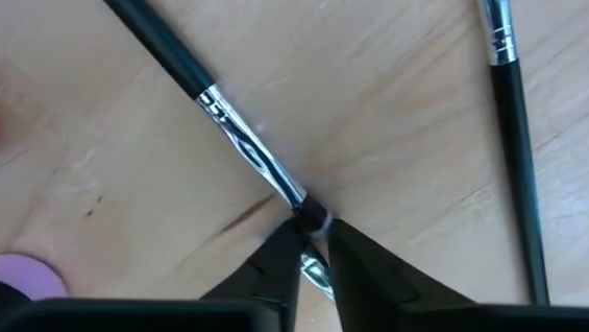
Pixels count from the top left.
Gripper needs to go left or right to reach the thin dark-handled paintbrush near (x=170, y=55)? Pretty sure it's left.
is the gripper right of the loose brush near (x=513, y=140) no
